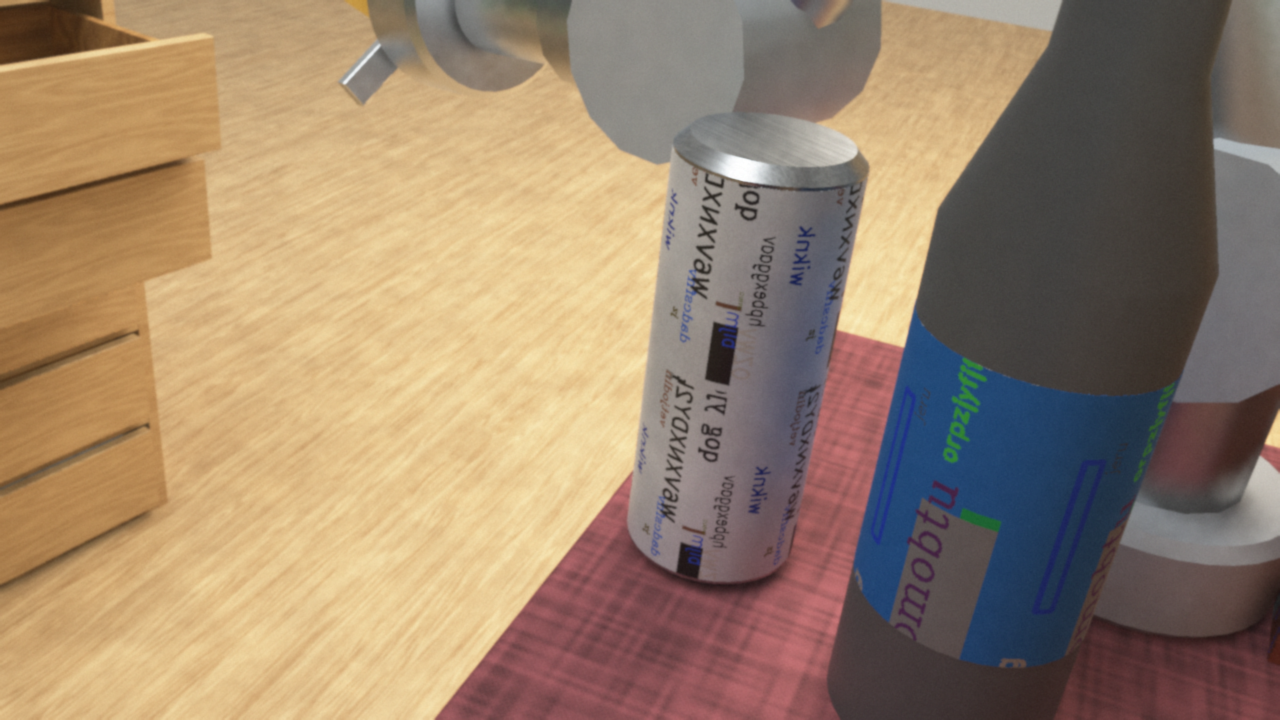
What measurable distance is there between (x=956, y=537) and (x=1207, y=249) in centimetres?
8.1

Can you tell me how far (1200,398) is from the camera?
0.322 m

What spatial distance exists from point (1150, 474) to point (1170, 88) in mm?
161

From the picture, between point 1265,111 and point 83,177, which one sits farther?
point 83,177

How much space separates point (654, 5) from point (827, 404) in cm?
18.0

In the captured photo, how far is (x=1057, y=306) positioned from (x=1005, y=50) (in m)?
4.042

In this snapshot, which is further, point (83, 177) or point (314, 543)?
point (314, 543)

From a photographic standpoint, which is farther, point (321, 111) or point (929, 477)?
point (321, 111)

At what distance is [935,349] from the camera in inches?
10.15

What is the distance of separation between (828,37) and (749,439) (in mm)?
133

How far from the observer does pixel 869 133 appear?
2931mm

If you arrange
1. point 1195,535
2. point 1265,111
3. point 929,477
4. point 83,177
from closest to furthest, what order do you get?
point 929,477, point 1265,111, point 1195,535, point 83,177

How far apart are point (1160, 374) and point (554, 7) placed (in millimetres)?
250

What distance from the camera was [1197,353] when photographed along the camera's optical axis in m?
0.319

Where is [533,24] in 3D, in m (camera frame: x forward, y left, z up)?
(0.431, 0.039, 0.124)

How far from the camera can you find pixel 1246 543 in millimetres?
343

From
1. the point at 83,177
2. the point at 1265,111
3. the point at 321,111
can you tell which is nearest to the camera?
the point at 1265,111

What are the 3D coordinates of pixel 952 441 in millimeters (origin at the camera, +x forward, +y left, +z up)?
(258, -69, -18)

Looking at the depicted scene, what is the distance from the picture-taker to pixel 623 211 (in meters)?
2.286

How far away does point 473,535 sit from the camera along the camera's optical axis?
4.406 ft

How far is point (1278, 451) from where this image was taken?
1.527 feet

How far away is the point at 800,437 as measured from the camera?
334mm

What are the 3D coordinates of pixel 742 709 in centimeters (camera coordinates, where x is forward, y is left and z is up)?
(31.1, -2.7, -9.3)
